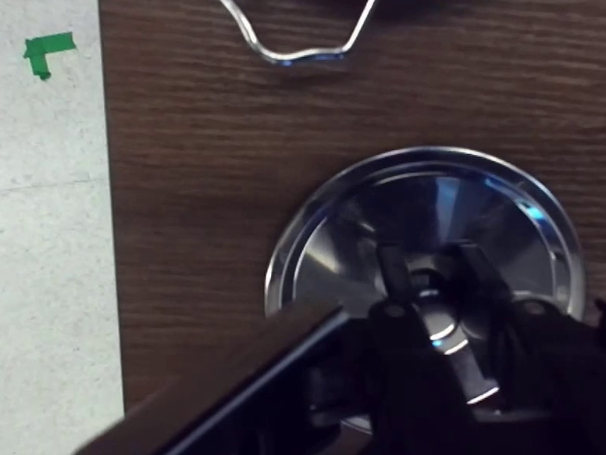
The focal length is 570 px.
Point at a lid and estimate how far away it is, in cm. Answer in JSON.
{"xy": [422, 198], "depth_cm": 16.6}
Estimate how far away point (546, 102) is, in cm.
15.6
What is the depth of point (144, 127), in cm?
16.5
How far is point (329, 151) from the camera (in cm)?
16.4
